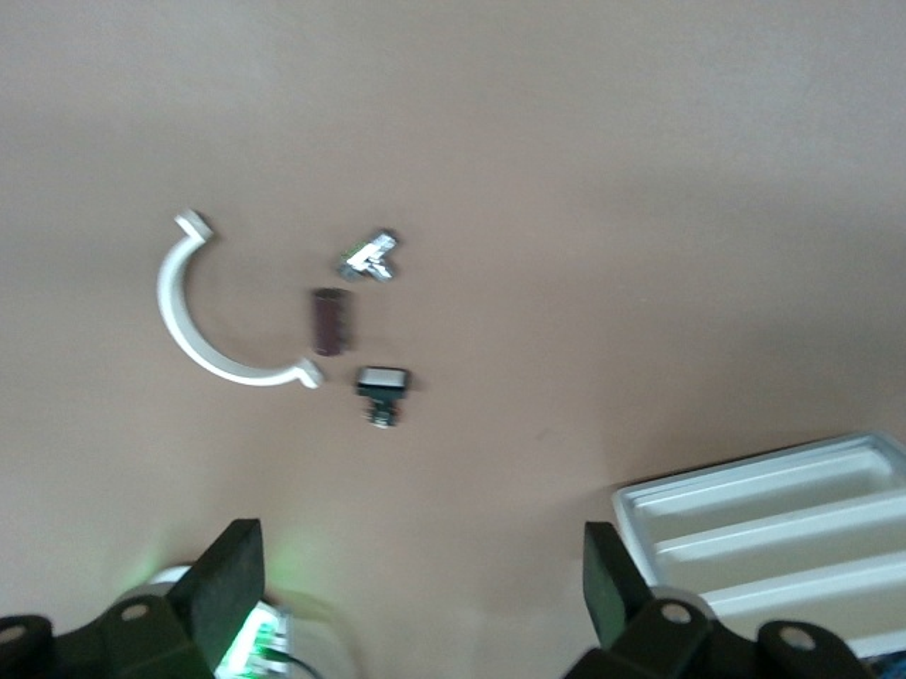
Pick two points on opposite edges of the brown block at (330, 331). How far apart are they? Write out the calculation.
Actual size: about 6.5 cm
Endpoints: (330, 289), (330, 355)
Size in pixels = 355 - 289 = 66 px
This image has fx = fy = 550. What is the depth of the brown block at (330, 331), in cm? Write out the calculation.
Distance from the camera = focal length * actual size / size in pixels = 550 * 6.5 / 66 = 54.2 cm
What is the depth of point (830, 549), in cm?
52.5
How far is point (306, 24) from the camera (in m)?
0.441
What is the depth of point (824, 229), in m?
0.495
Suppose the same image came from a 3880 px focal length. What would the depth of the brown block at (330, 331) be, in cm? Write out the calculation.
Distance from the camera = focal length * actual size / size in pixels = 3880 * 6.5 / 66 = 382.1 cm
